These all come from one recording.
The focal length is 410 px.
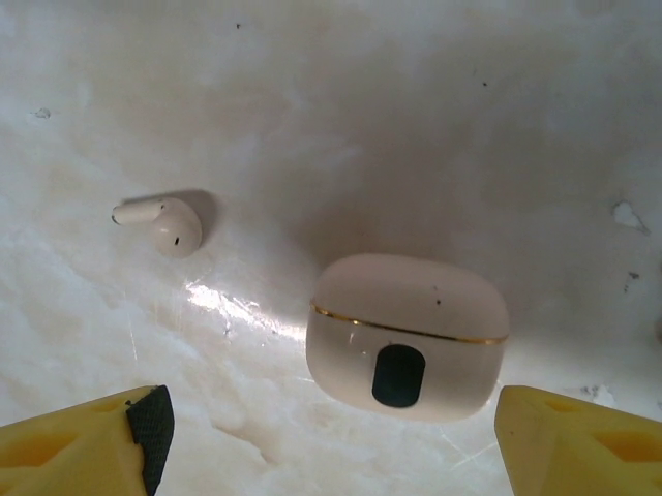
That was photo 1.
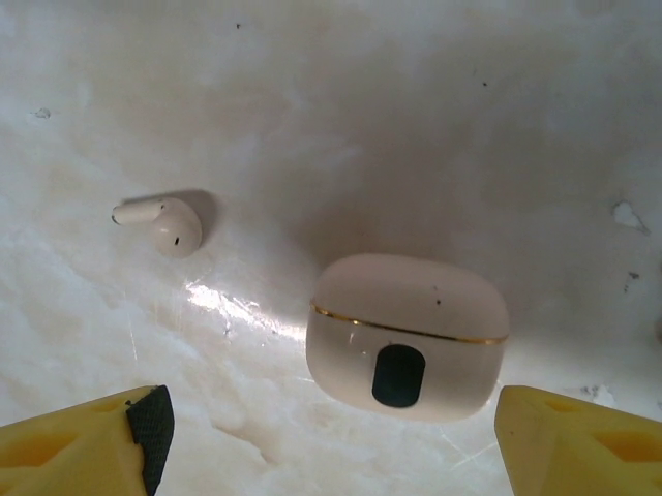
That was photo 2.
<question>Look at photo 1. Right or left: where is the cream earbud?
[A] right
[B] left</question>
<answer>[B]</answer>
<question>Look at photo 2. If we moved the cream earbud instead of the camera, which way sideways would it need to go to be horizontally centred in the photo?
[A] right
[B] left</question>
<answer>[A]</answer>
